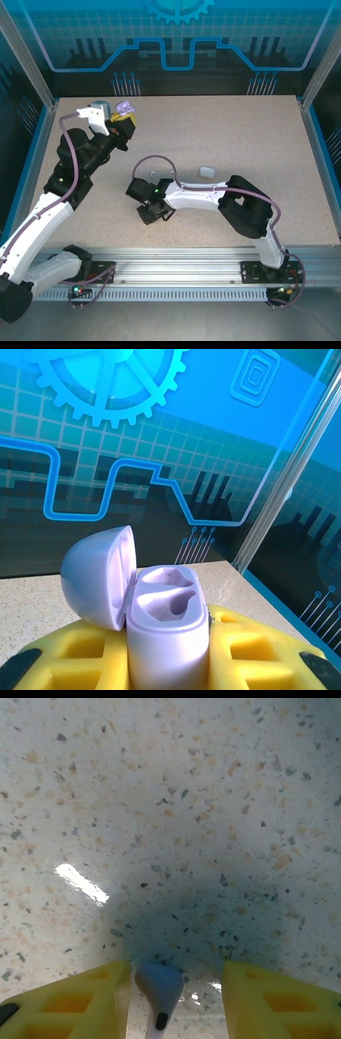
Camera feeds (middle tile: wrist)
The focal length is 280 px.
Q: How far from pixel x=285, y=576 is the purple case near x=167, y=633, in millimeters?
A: Approx. 896 millimeters.
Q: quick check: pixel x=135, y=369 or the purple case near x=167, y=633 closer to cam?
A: The purple case near x=167, y=633.
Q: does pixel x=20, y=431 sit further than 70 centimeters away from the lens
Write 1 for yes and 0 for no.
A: 0
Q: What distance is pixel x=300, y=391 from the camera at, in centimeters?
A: Approx. 70.9 centimeters.
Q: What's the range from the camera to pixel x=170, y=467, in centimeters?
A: Approx. 63.8 centimeters.
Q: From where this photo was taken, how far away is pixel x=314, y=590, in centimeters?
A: Approx. 79.2 centimeters.
